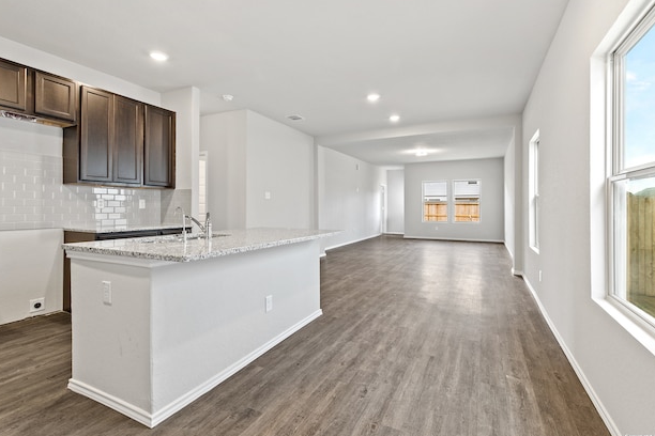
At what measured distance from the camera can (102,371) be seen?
76.7 inches

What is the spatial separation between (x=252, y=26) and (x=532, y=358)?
357 centimetres

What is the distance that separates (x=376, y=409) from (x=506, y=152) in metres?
8.38

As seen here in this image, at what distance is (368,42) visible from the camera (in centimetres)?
321

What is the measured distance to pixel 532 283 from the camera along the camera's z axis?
4315 millimetres

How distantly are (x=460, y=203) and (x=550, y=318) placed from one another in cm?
811

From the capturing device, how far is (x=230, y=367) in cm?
228

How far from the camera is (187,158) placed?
4.45 m

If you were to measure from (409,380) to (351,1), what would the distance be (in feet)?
9.22

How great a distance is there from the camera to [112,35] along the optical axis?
3.09 m

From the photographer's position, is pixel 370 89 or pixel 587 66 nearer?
pixel 587 66

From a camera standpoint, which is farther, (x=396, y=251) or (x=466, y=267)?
(x=396, y=251)

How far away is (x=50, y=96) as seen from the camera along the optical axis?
3.24 m

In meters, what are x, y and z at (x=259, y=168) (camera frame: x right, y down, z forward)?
(-1.14, -0.84, 5.59)

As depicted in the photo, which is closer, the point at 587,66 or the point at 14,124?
the point at 587,66

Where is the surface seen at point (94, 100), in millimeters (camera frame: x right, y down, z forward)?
(-2527, -1273, 3620)

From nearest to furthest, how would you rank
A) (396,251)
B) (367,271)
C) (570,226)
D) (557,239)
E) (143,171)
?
(570,226), (557,239), (143,171), (367,271), (396,251)

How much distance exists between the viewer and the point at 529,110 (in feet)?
15.2

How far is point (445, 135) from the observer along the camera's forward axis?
656 cm

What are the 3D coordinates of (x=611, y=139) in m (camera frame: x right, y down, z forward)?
(1.66, -0.46, 1.95)

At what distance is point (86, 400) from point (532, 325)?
3610mm

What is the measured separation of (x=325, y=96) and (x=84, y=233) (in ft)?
11.2

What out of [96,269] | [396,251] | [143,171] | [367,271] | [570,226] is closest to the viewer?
[96,269]
